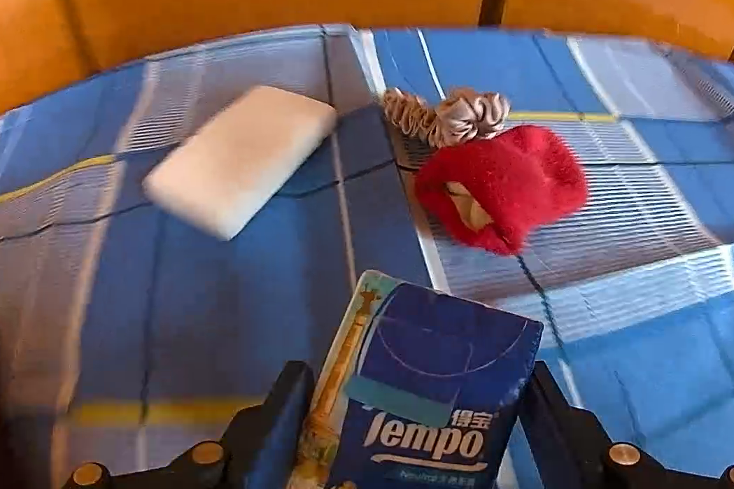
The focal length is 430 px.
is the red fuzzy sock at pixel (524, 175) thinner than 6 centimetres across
yes

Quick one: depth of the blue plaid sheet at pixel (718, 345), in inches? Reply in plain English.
Looking through the camera, the blue plaid sheet at pixel (718, 345) is about 6.8 inches away.

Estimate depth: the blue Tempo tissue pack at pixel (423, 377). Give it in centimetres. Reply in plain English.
Measured from the camera, the blue Tempo tissue pack at pixel (423, 377) is 9.7 centimetres away.

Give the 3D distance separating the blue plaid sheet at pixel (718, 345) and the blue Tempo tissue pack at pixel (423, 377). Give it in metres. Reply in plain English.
The vector from the blue plaid sheet at pixel (718, 345) to the blue Tempo tissue pack at pixel (423, 377) has a length of 0.170 metres.

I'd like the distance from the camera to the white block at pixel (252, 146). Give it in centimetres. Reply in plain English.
The camera is separated from the white block at pixel (252, 146) by 19.8 centimetres.

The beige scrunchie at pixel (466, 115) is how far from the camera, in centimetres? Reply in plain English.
In this image, the depth of the beige scrunchie at pixel (466, 115) is roughly 18.0 centimetres.

